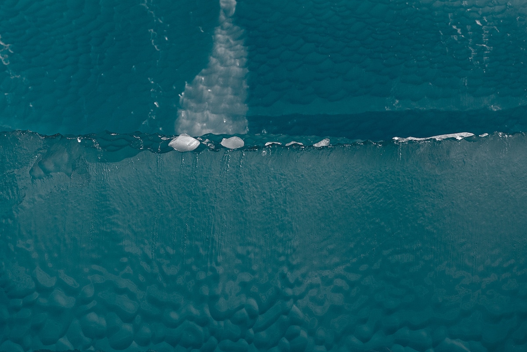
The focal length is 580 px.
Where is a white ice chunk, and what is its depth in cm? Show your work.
Position in the image: (438, 137)
Edge pixels: (392, 138), (473, 134)
Apparent size = sqrt((473 - 392)**2 + (138 - 134)**2) = 81 px
Real size ~ 64.0 cm
Distance = focal length * real size / apparent size = 580 * 64.0 / 81 = 458.3 cm
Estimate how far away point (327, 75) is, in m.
4.913
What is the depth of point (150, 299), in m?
4.021
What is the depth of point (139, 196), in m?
4.290
